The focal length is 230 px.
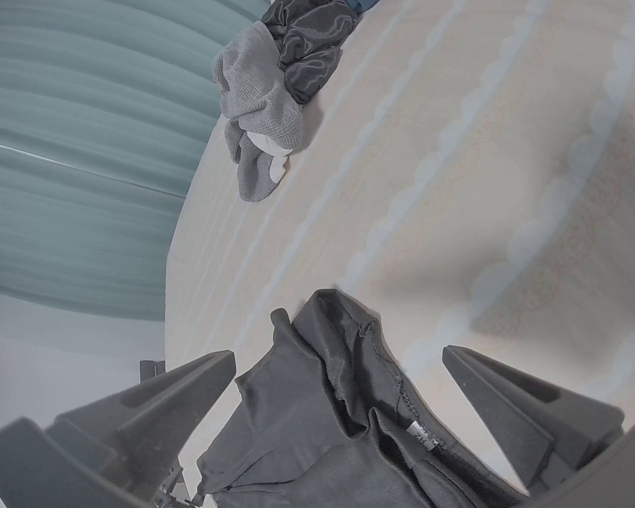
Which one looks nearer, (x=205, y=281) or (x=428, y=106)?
(x=428, y=106)

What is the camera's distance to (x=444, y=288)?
0.384ft

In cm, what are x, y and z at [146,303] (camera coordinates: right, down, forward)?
(-174.2, 52.0, 201.1)

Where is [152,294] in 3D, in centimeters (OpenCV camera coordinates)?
(-162.0, 41.0, 196.5)

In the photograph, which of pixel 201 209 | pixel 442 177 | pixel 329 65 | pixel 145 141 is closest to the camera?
pixel 442 177

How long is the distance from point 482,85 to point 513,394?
0.171 metres

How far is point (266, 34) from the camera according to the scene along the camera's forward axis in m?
0.228

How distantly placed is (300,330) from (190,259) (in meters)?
0.632

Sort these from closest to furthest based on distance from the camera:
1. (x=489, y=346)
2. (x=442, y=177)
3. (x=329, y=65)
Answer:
(x=489, y=346)
(x=442, y=177)
(x=329, y=65)

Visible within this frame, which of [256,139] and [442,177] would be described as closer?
[442,177]

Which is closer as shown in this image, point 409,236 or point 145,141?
point 409,236

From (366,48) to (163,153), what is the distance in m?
1.486

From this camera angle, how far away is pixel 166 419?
5.1 cm

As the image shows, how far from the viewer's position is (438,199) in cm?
12.6

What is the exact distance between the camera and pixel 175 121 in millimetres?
1105

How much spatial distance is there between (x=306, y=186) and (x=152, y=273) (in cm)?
216.2

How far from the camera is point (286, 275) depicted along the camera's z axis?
0.238 meters

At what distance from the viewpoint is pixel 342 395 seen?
13.6cm

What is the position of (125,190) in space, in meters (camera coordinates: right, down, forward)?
(-1.307, -0.401, 1.240)

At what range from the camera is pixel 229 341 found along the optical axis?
334 mm

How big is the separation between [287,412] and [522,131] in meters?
0.271

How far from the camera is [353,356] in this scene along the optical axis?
0.147m

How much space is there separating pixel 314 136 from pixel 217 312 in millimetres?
332
